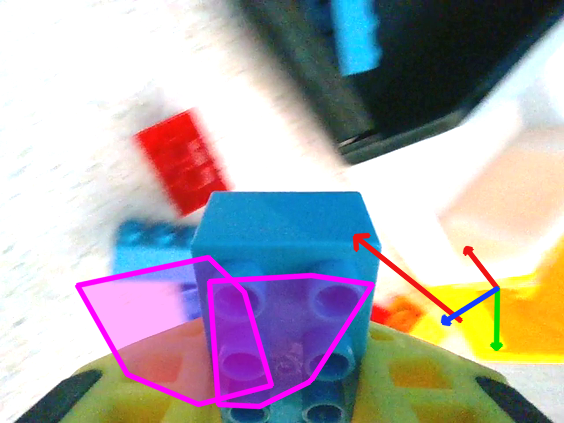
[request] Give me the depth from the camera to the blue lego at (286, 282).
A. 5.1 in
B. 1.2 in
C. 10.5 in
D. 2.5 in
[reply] D
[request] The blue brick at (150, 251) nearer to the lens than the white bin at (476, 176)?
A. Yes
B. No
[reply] A
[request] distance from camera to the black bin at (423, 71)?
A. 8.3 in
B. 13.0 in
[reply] A
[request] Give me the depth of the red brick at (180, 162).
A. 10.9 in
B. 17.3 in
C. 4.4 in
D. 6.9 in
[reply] D
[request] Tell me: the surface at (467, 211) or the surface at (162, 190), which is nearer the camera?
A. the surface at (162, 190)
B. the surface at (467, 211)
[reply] A
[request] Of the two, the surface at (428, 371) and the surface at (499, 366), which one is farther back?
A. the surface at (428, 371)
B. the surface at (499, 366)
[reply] B
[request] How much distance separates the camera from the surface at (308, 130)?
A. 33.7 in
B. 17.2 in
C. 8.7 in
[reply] C
